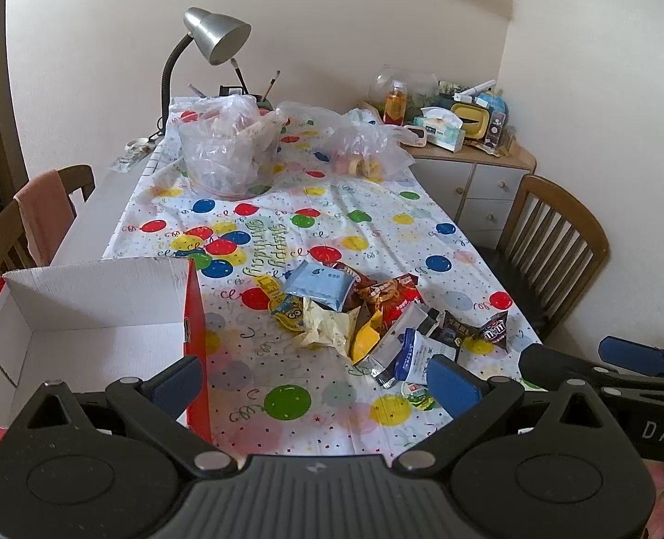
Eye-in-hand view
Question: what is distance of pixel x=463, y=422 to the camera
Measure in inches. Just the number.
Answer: 2.8

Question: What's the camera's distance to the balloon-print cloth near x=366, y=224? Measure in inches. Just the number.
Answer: 25.5

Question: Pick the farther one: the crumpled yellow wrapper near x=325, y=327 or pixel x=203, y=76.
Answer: pixel x=203, y=76

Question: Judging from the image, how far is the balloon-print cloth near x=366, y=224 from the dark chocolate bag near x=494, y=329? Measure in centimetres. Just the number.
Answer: 31.0

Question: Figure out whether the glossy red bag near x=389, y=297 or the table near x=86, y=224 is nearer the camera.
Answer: glossy red bag

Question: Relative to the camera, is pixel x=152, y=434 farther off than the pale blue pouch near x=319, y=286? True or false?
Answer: False.

